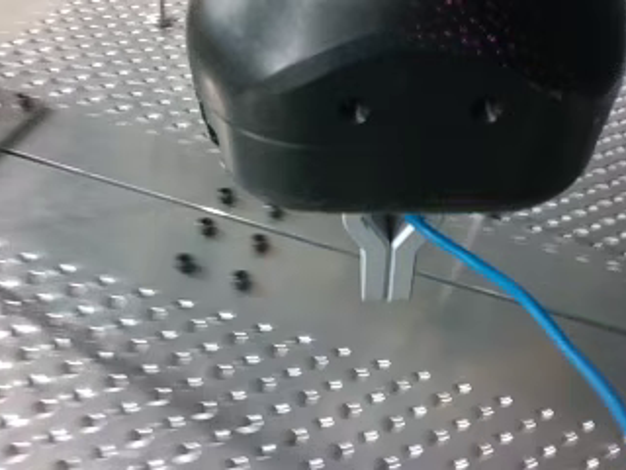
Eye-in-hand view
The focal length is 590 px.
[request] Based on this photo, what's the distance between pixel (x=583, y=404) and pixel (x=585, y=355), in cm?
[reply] ~3 centimeters
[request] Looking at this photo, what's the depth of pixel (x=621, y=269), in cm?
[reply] 36 centimeters from the camera.
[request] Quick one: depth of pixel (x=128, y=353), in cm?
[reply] Roughly 27 centimeters from the viewpoint.
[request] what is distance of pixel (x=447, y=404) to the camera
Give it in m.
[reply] Somewhere near 0.28 meters.
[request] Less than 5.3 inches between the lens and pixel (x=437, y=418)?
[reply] no
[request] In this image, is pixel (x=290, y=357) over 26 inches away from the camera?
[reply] no
